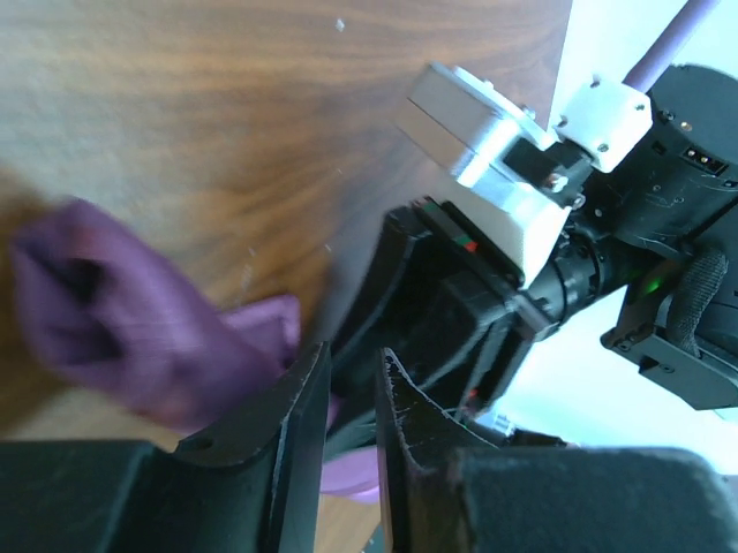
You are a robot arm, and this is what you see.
Relative to my fingertips, how far to the side is the soft plum-purple cloth napkin located at 127,322, in cm?
Answer:
left: 5.3 cm
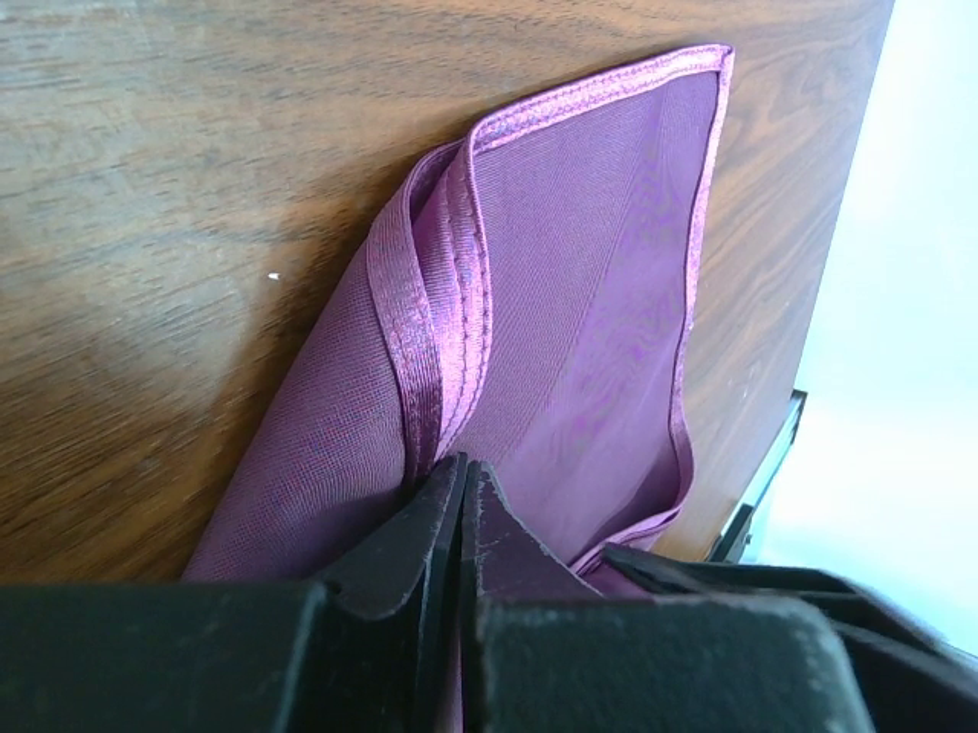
Relative to my fingertips, how far to the side is the napkin located at 589,292, in cm?
Answer:
right: 3.6 cm
